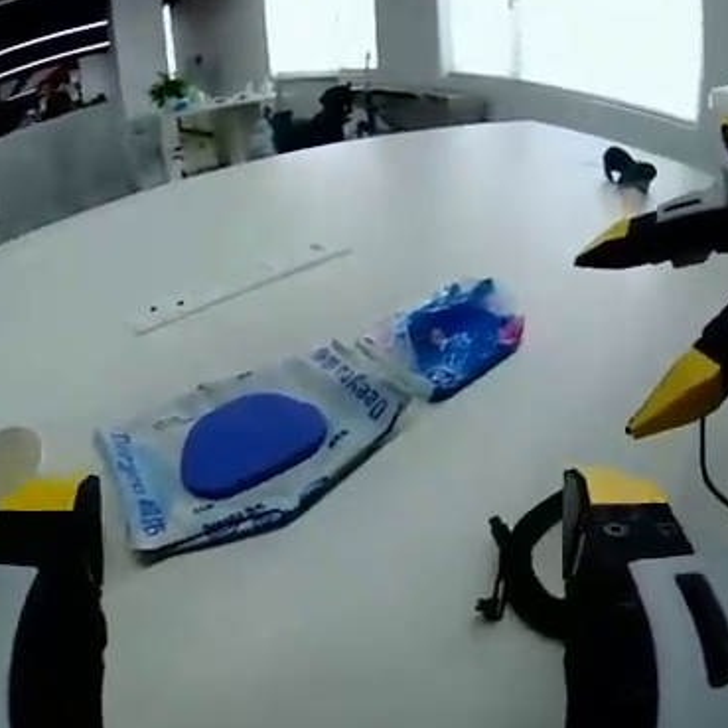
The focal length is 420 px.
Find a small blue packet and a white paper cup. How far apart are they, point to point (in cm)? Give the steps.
Small blue packet: at (446, 340), depth ≈ 35.9 cm
White paper cup: at (4, 458), depth ≈ 19.6 cm
Gap across the image ≈ 32.0 cm
Depth gap = 35.9 - 19.6 = 16.3 cm
Straight-line distance = √(gap across the image² + depth gap²) = √(32.0² + 16.3²) = 35.9 cm
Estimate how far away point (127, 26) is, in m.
4.15
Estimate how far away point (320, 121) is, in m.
2.46
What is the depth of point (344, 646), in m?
0.17
